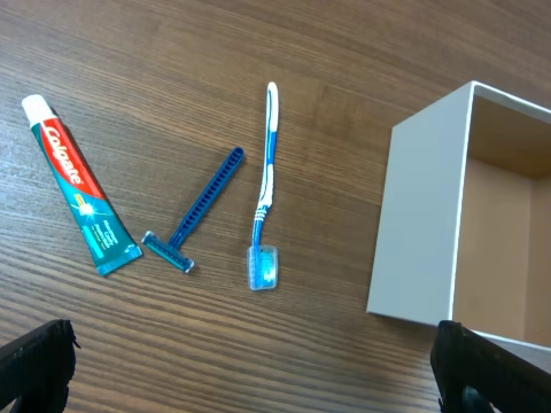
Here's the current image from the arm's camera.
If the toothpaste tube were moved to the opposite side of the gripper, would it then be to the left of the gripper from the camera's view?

no

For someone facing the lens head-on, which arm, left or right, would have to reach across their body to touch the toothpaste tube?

left

